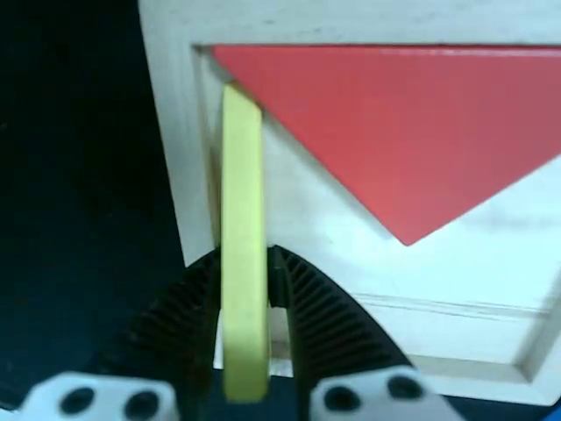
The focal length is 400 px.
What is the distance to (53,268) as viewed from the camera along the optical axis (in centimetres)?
14.3

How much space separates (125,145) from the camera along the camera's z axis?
0.380ft

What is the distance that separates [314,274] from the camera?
0.112 m

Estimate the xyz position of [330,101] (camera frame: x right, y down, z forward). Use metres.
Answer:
(0.014, -0.026, 0.100)

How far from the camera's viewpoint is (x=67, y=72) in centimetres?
10.6

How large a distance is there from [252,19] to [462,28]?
0.048 metres

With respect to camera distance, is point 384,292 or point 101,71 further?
point 384,292

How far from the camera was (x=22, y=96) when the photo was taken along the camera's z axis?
4.36 inches

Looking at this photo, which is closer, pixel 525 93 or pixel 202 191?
pixel 525 93

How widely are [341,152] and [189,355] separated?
6.3 cm

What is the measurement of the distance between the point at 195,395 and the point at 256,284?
3.1cm

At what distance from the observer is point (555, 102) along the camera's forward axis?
0.312 ft

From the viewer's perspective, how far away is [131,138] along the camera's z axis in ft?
0.377

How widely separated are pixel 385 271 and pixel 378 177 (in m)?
0.038

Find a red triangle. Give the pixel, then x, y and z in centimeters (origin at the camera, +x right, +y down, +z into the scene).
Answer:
(412,123), at (3.5, -2.1, 10.1)

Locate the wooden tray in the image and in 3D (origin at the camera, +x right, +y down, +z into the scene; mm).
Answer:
[175,132], at (-27, -20, 109)

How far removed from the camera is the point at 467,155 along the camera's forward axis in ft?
0.342

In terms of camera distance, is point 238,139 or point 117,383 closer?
point 117,383

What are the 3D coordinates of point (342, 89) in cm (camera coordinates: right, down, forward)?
(1.6, -2.8, 9.8)
